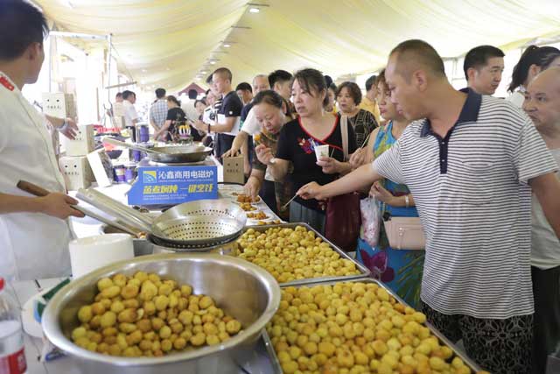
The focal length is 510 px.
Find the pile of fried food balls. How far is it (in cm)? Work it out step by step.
Location: (150, 319)
Edge pixels: (79, 317), (240, 322)
Span in the image = sqrt((240 - 79)^2 + (322 - 317)^2) = 161 px
Real span: about 39.0 cm
Distance from the camera = focal length * real span / span in the image = 510 * 39.0 / 161 = 123.5 cm
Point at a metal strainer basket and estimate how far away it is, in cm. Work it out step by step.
Location: (180, 221)
Edge pixels: (82, 198), (241, 229)
Span in the image = sqrt((241 - 82)^2 + (229 - 198)^2) = 162 px
Real span: about 52.6 cm
Distance from the camera = focal length * real span / span in the image = 510 * 52.6 / 162 = 165.6 cm
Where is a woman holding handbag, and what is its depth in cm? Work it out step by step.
Location: (388, 206)
Edge pixels: (381, 71), (401, 297)
Span in the image = sqrt((401 - 381)^2 + (297 - 71)^2) = 227 px
Real span: about 100.5 cm
Distance from the camera = focal length * real span / span in the image = 510 * 100.5 / 227 = 225.8 cm
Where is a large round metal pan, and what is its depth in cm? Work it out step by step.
Location: (169, 151)
Edge pixels: (103, 141), (206, 156)
Span in the image = sqrt((206 - 103)^2 + (156 - 141)^2) = 104 px
Real span: about 53.2 cm
Distance from the camera = focal length * real span / span in the image = 510 * 53.2 / 104 = 260.9 cm
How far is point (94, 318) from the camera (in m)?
1.213
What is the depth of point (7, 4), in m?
1.637
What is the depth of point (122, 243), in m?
1.416
